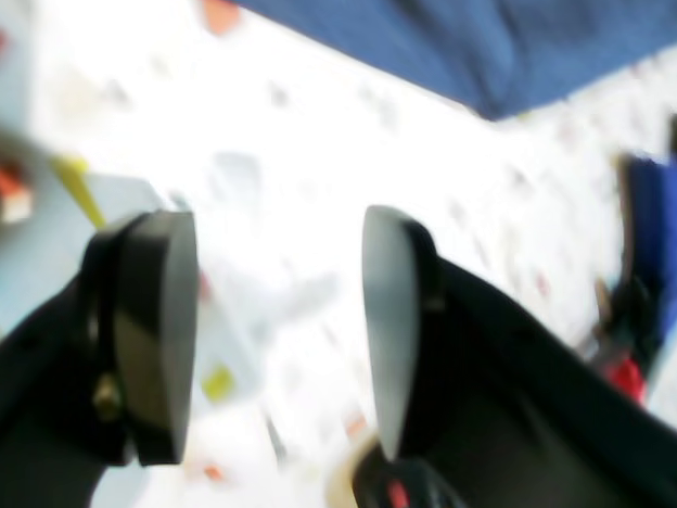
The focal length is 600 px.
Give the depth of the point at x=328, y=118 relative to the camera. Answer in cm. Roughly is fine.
Approximately 17 cm
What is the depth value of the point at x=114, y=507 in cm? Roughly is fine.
Approximately 15 cm
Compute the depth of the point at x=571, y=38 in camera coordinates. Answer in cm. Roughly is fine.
Approximately 24 cm
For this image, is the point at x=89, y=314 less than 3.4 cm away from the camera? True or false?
False
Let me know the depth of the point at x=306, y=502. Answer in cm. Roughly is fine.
Approximately 21 cm
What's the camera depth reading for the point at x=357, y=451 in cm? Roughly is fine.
Approximately 23 cm
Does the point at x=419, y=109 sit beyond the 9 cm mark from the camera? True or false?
True
